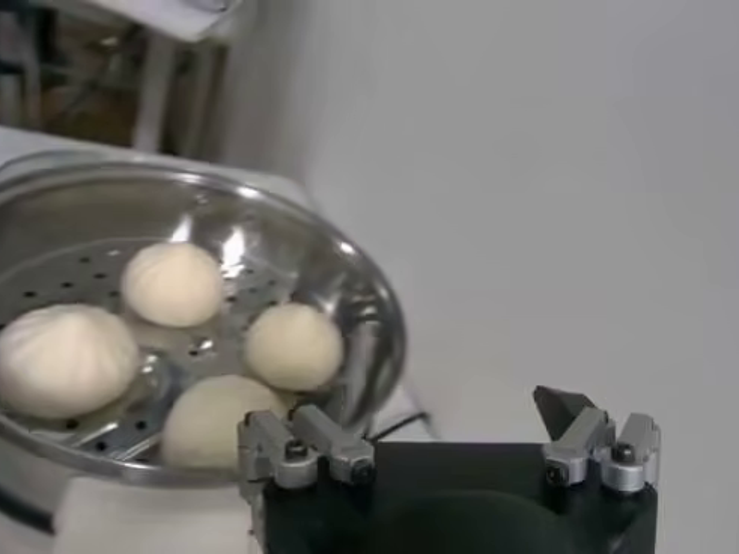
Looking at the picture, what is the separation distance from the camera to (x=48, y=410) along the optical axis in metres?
0.312

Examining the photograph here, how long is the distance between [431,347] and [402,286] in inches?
4.24

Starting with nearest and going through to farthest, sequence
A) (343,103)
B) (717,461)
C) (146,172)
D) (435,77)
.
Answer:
1. (717,461)
2. (146,172)
3. (435,77)
4. (343,103)

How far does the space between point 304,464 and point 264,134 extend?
1296mm

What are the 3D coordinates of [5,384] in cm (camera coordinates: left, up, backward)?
(21.1, -6.3, -30.8)

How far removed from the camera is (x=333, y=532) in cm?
12.8

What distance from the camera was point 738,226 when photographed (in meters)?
0.318

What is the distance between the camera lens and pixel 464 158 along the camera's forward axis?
601 millimetres

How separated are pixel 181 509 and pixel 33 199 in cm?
25.1

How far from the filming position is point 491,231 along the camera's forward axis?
54.9 cm

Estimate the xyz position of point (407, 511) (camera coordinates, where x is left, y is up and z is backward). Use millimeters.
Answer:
(-10, -63, -132)

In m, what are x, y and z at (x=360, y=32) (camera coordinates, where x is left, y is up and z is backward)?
(0.014, 0.434, -0.879)

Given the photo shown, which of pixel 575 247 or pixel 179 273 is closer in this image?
pixel 179 273

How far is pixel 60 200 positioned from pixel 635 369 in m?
0.466

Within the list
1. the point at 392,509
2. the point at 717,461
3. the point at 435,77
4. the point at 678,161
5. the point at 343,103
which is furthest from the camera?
the point at 343,103

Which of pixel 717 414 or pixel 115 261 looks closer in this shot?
pixel 717 414

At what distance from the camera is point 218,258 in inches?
18.64

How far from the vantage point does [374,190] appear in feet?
2.641

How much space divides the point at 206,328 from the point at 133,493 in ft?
0.587

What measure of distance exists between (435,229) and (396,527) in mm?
543

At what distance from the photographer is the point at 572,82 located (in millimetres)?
454

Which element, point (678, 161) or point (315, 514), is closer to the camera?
point (315, 514)

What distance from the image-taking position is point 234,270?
0.466 metres
